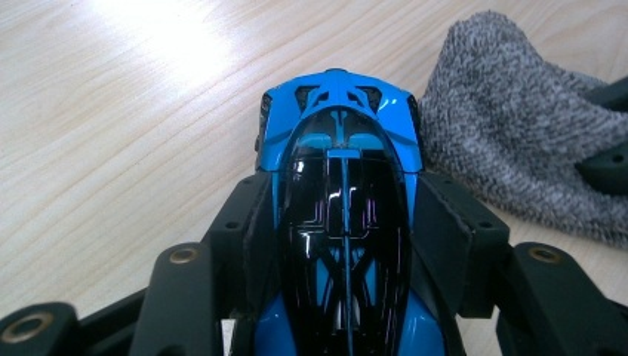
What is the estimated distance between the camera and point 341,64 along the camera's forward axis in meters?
0.181

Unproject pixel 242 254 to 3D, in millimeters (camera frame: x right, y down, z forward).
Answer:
(-15, 16, 68)

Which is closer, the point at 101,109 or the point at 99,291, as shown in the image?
the point at 99,291

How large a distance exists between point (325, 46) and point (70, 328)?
176mm

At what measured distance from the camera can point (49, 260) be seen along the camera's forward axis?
128 mm

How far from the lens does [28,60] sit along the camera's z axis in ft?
0.602

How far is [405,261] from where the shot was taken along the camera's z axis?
8.5 centimetres

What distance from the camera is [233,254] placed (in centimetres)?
6.8

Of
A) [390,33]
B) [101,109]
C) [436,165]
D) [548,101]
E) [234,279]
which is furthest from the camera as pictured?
[390,33]

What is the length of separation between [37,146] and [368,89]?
0.528 ft

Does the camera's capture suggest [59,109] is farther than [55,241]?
Yes

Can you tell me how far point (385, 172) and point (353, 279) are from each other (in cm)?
3.2

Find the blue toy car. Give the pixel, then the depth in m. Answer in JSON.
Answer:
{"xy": [341, 184], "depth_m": 0.095}

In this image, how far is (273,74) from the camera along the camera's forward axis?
17.7 cm

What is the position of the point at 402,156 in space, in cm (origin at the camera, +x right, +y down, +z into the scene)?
(3.4, -0.8, 12.3)

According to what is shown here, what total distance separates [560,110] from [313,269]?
0.105m

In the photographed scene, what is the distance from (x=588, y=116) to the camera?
0.113 m

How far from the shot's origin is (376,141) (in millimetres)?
126
